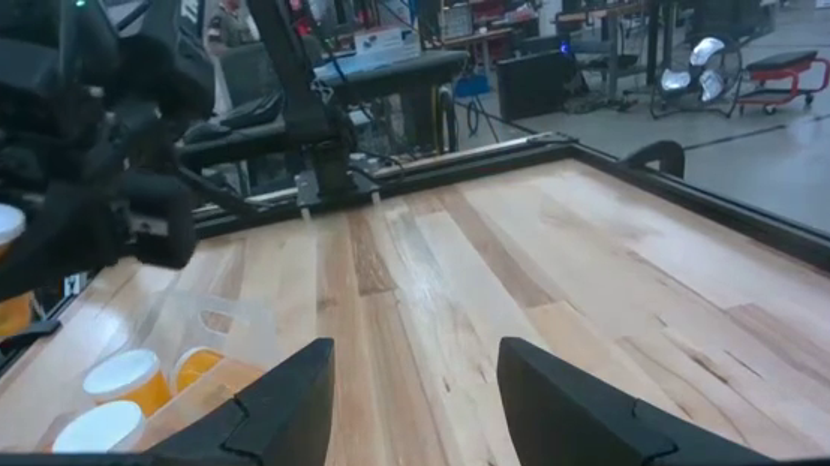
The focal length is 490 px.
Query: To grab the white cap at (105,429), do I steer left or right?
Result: left
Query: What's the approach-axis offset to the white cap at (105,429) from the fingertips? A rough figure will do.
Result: 11 cm
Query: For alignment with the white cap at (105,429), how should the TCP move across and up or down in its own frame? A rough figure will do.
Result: 15 cm left, 11 cm down
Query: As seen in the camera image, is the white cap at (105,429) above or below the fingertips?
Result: below
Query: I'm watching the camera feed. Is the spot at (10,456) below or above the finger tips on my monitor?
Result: below
